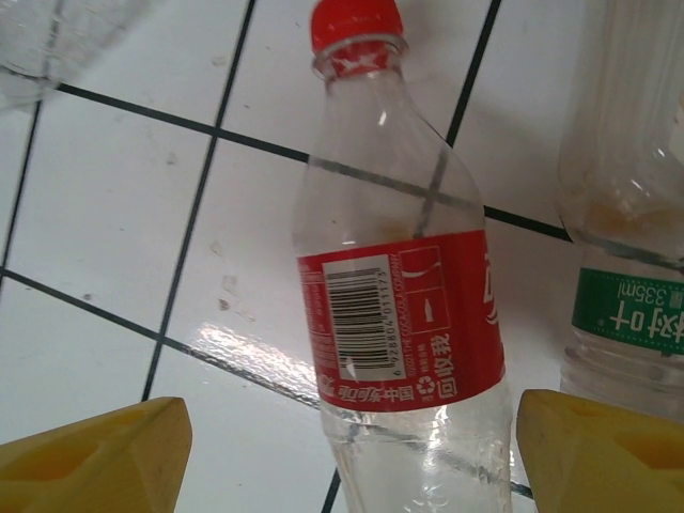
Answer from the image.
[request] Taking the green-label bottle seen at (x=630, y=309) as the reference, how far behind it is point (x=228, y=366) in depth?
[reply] approximately 7.9 centimetres
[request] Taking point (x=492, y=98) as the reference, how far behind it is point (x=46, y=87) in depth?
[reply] approximately 4.6 centimetres
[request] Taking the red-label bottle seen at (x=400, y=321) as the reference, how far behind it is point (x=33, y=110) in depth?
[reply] approximately 9.9 centimetres
